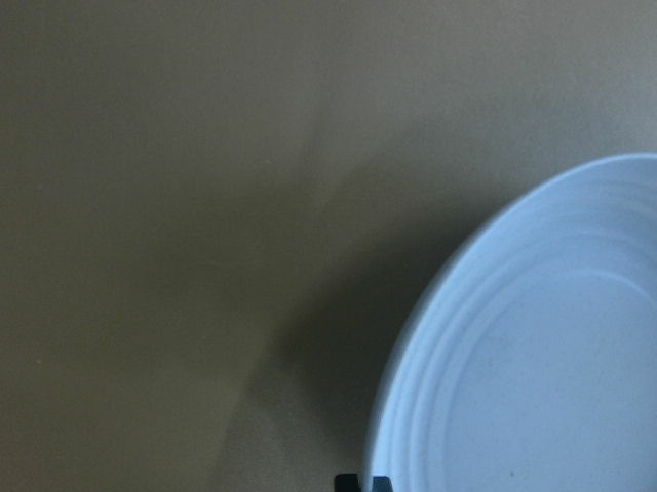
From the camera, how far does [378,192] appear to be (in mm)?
192

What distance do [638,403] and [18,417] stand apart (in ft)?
0.83

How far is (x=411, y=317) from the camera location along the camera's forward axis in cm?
19.6

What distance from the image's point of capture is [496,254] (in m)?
0.18

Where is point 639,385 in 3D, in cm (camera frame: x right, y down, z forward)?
(14.0, 6.2, 21.4)

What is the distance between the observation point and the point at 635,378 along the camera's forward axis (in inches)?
8.42

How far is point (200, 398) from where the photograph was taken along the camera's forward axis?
0.18 meters

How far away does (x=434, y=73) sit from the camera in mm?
193

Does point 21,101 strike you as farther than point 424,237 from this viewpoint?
No

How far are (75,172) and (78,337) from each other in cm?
5.8

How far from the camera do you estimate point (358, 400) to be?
0.20 meters

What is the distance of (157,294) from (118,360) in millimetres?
27

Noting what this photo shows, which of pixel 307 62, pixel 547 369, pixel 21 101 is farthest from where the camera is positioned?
pixel 547 369

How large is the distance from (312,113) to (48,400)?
0.462 feet

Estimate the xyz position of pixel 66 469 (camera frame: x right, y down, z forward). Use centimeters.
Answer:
(-9.5, 8.0, 17.1)

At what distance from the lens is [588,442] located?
0.682 ft

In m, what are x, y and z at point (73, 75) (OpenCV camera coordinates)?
(-0.084, -0.057, 0.157)

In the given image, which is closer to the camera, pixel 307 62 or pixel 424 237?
pixel 307 62

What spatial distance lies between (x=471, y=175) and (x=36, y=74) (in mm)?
165

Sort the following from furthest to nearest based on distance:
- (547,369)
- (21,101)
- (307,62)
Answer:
1. (547,369)
2. (307,62)
3. (21,101)

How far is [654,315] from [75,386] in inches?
9.56

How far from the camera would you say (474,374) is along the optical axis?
189 mm

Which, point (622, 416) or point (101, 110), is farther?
point (622, 416)
